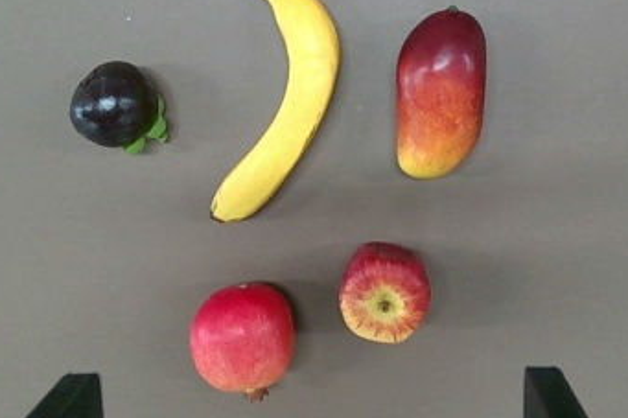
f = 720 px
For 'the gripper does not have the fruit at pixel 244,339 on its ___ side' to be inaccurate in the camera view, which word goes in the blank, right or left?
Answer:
left
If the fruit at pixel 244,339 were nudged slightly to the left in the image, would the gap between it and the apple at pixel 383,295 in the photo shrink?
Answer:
no
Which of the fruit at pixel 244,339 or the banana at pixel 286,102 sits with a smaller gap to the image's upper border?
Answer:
the banana
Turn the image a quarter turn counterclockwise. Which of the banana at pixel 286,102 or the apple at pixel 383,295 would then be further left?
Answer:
the banana
